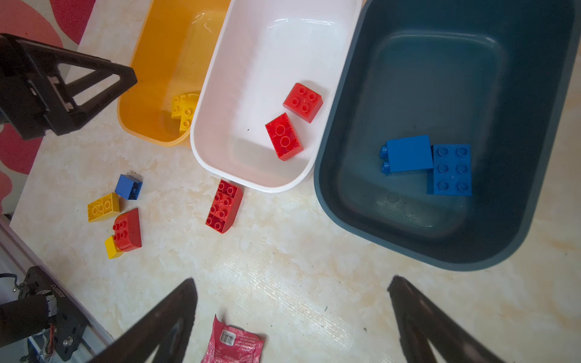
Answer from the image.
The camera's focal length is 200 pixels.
If the flat blue brick @ <451, 169> is going to bump into the upright red brick @ <303, 101> by moving sideways, it has to move which way in the picture, right or left? Answer: left
To check whether a tray fits between them, you run a ruler from the flat blue brick @ <451, 169> toward the upright red brick @ <303, 101>. Which way in the picture does it point, right or left? Answer: left
Looking from the bottom of the picture upward, is the upright red brick @ <303, 101> seen later than the flat blue brick @ <451, 169>? Answer: yes
Suppose the image is mirrored top-to-bottom; is the upright red brick @ <303, 101> then positioned lower in it than the flat blue brick @ <451, 169>? Answer: yes
